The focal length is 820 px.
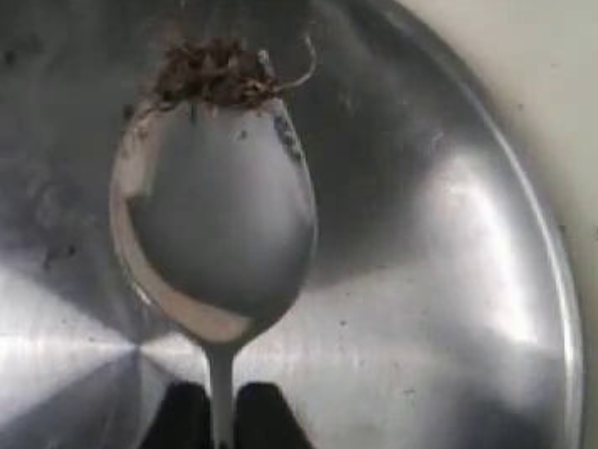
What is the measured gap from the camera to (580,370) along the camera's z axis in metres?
0.194

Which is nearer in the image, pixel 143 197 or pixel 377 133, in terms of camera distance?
pixel 143 197

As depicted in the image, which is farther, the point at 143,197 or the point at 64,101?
the point at 64,101

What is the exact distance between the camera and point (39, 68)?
0.612 ft

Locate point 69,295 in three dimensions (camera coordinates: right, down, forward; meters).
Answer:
(-0.052, 0.016, 0.184)

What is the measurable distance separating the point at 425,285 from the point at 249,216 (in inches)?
3.58

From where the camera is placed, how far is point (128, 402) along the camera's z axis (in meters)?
0.186

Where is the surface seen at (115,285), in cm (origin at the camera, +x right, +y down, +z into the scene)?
(-4.2, 1.4, 18.7)

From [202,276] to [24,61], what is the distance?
9.9 cm

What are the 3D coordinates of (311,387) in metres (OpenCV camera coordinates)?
(0.003, 0.037, 0.191)

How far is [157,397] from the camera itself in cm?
18.7

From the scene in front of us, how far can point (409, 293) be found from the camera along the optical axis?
19.5cm

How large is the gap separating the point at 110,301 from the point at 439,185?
8.1cm

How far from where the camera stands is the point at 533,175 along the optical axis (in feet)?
0.646

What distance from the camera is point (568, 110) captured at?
215 mm

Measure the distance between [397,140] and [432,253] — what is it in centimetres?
2.7

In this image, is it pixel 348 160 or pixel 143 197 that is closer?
pixel 143 197

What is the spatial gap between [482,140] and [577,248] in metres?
0.038

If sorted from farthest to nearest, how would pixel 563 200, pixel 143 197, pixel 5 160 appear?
pixel 563 200, pixel 5 160, pixel 143 197

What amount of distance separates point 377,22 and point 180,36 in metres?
0.045

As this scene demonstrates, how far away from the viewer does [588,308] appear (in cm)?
20.9

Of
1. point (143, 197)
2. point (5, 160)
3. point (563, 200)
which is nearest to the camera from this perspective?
point (143, 197)

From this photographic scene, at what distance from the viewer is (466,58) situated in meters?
0.210
